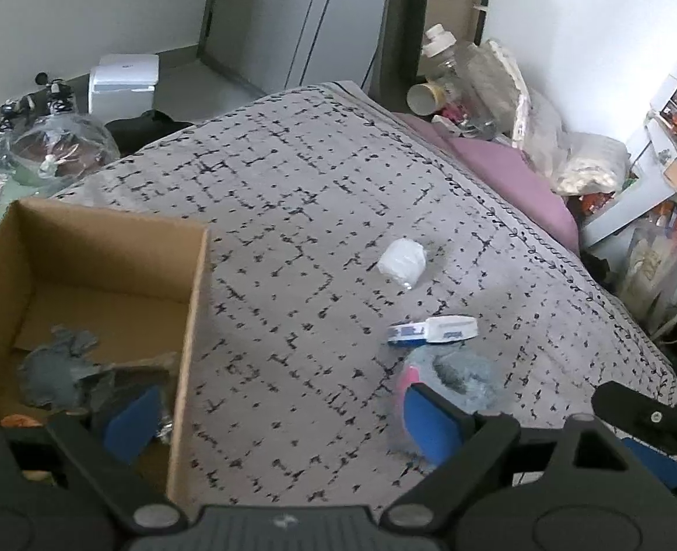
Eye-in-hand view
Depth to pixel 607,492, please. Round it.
6 centimetres

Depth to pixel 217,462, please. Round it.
28 centimetres

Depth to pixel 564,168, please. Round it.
70 centimetres

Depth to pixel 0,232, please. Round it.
22 centimetres

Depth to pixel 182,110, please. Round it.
125 centimetres

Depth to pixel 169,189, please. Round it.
41 centimetres

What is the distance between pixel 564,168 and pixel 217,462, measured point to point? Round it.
73 centimetres

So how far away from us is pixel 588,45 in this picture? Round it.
76 centimetres

